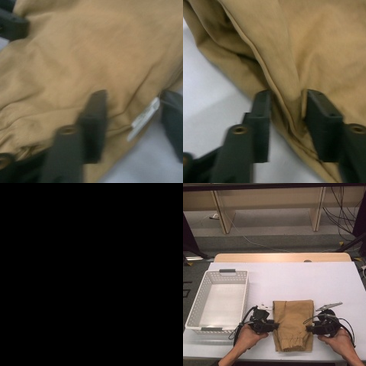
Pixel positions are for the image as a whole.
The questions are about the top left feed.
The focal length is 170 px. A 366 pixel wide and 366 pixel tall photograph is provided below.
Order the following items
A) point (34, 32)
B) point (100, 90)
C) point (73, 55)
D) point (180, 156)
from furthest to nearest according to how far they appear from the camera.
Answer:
point (34, 32)
point (73, 55)
point (100, 90)
point (180, 156)

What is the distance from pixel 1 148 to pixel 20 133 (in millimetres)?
21

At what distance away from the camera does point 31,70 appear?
0.13 m

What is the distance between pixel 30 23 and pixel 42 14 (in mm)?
13

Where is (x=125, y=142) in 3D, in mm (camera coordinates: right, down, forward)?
(19, 29, 92)

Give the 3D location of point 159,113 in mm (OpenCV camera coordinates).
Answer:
(39, 13, 90)

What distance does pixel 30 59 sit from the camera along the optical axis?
13.9 centimetres

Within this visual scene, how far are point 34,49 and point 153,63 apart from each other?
9.8 cm

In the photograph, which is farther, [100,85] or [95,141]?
[100,85]

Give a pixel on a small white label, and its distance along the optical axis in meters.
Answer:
(145, 117), 0.085 meters

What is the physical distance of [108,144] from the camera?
3.65 inches

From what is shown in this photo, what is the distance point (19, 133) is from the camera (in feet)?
0.35

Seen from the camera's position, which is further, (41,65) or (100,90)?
(41,65)

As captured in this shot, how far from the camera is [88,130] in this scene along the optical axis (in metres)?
0.07

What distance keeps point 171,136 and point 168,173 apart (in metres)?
0.04

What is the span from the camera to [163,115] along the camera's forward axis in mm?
86

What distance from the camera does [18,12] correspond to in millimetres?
171

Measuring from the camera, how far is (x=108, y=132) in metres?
0.09
